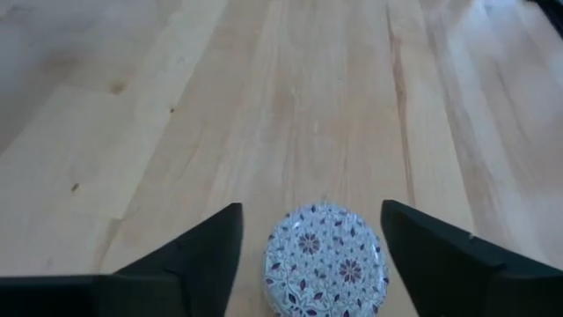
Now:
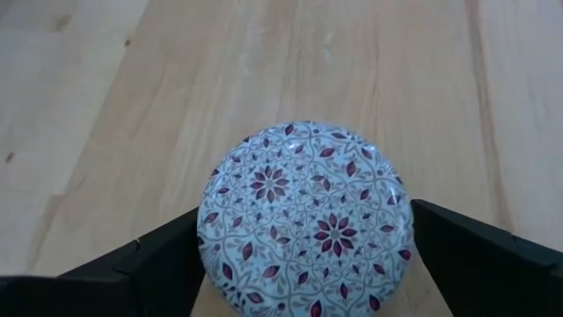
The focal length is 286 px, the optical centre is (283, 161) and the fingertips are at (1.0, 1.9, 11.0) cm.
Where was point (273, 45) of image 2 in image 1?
[279, 127]
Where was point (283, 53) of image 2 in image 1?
[286, 134]
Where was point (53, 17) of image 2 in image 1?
[110, 82]
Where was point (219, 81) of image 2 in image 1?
[242, 147]
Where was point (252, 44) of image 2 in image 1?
[265, 124]
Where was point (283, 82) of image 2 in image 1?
[286, 154]
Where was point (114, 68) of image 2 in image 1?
[162, 127]
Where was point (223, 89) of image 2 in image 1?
[244, 153]
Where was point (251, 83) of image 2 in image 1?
[264, 152]
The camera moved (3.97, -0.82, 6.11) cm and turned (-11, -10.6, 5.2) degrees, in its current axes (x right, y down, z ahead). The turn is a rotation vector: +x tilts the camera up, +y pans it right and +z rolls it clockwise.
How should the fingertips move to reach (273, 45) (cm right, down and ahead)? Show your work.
In image 1: (279, 127)
Lens distortion: small
Without the rotation = (279, 127) rotated by (11, 10.6, -5.2) degrees = (328, 66)
Parallax in x = 328 - 273 = 55 px
Pixels from centre = 328 - 283 = 45 px
Depth = (focal length * move right - pixels from centre * move ahead) / parallax = (286 * 3.97 - 45 * 6.11) / 55 = (1135.42 - 274.95) / 55 = 860.47 / 55 = 15.6 cm
Right of the camera = (x - centre x) * depth / focal length = (273 - 283) * 15.6 / 286 = -0.5 cm
Down from the camera = (y - centre y) * depth / focal length = (45 - 161) * 15.6 / 286 = -6.3 cm
Offset = (right, down, depth) - fingertips = (-0.5, -6.3, 15.6) - (1.0, 1.9, 11.0) = (-1.5, -8.2, 4.6) cm
Is that point where the fingertips would close? no
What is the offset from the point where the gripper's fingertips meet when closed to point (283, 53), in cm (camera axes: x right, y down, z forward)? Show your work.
In image 1: (286, 134)
Lens distortion: small
Without the rotation = (286, 134) rotated by (11, 10.6, -5.2) degrees = (336, 73)
Parallax in x = 336 - 283 = 53 px
Pixels from centre = 336 - 283 = 53 px
Depth = (focal length * move right - pixels from centre * move ahead) / parallax = (286 * 3.97 - 53 * 6.11) / 53 = (1135.42 - 323.83) / 53 = 811.59 / 53 = 15.3 cm
Right of the camera = (x - centre x) * depth / focal length = (283 - 283) * 15.3 / 286 = 0.0 cm
Down from the camera = (y - centre y) * depth / focal length = (53 - 161) * 15.3 / 286 = -5.8 cm
Offset = (right, down, depth) - fingertips = (0.0, -5.8, 15.3) - (1.0, 1.9, 11.0) = (-1.0, -7.7, 4.3) cm
Is that point where the fingertips would close? no
